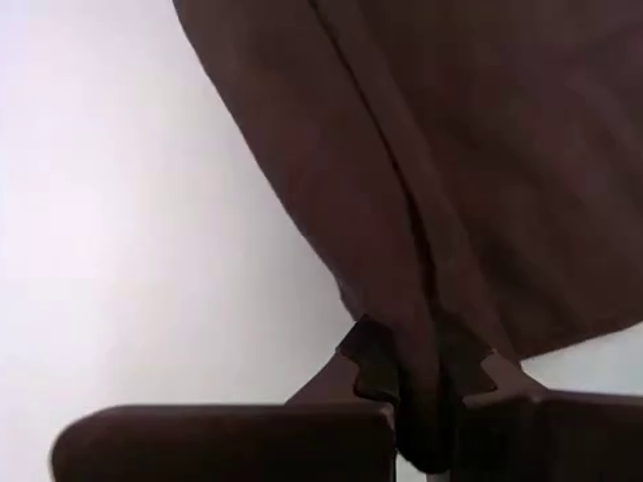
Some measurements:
the towel at (410,315) camera depth ... 9 cm
the spot at (402,90)/the spot at (448,346) farther from lens ... the spot at (402,90)
camera-to-spot at (11,184) distance ... 19 cm
depth of the spot at (622,142) ... 12 cm
lens-to-spot at (229,51) distance ... 14 cm
